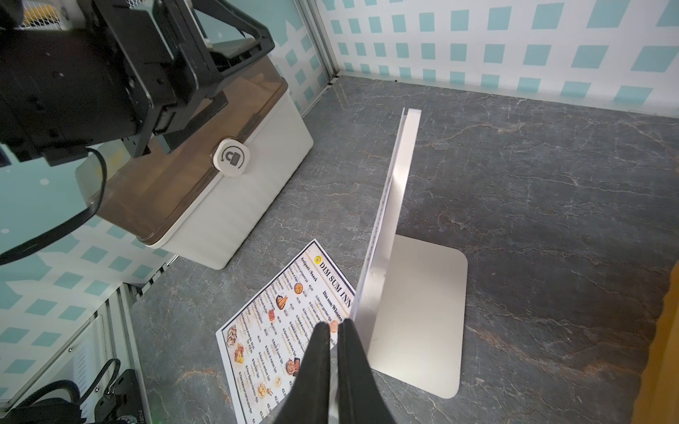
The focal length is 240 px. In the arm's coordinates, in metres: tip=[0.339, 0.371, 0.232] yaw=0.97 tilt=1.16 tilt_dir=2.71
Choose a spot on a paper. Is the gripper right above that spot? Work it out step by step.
Paper: pixel (262, 339)
Going straight down, the gripper lands at: (409, 380)
Error right in the picture ≈ -0.197 m
Error up in the picture ≈ 0.049 m
Picture right, in the arm's axes = (cos(yaw), sin(yaw)) = (cos(0.97), sin(0.97)) = (0.565, 0.825)
Picture up, in the arm's axes = (-sin(yaw), cos(yaw)) = (-0.825, 0.565)
Move = error right · picture right + error up · picture up = -0.197 · (0.565, 0.825) + 0.049 · (-0.825, 0.565) = (-0.152, -0.135) m
New position = tip + move = (0.339, 0.371) + (-0.152, -0.135) = (0.187, 0.236) m
Distance to move = √((-0.152)² + (-0.135)²) = 0.203 m
Lined up (within 0.02 m)? 0.203 ≥ 0.02, so no
